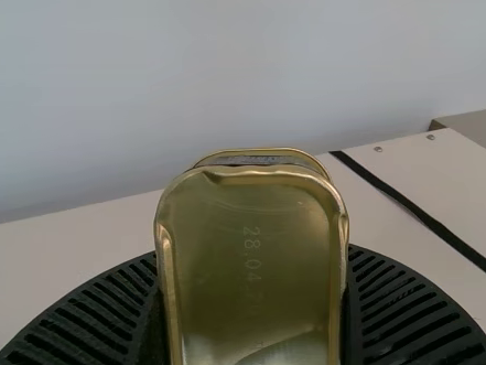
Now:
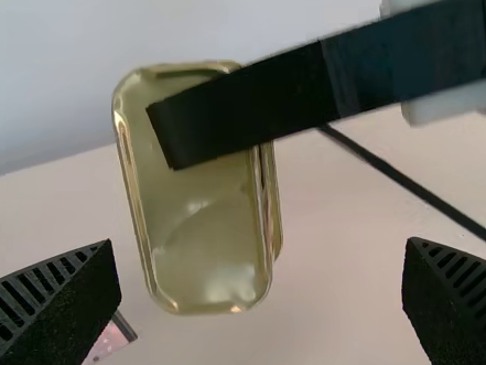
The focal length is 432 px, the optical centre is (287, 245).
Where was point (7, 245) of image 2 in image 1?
[69, 280]
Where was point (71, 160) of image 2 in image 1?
[134, 199]
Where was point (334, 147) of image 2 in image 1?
[389, 204]
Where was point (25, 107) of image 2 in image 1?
[99, 146]
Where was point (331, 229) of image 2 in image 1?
hidden
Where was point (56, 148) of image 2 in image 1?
[121, 185]
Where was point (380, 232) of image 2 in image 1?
hidden
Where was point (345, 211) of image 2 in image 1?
hidden
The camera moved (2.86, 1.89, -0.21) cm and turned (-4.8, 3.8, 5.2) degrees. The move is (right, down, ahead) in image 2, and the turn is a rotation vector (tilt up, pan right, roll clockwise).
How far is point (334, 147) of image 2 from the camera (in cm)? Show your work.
In image 1: (389, 204)
Lens distortion: small
With the camera's turn undone = (389, 204) rotated by (4.8, -3.8, -5.2) degrees = (355, 160)
Shift in x = 355 − 334 = 21 px
Pixels from centre = 355 − 287 = 68 px
Depth = (focal length × move right − pixels from centre × move ahead) ÷ shift = (432 × 2.86 − 68 × (-0.21)) ÷ 21 = (1235.52 − (-14.28)) ÷ 21 = 1249.8 ÷ 21 = 59.5 cm
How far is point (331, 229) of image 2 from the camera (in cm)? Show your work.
In image 1: hidden, so can't triangulate
Estimated depth ≈ 46.8 cm
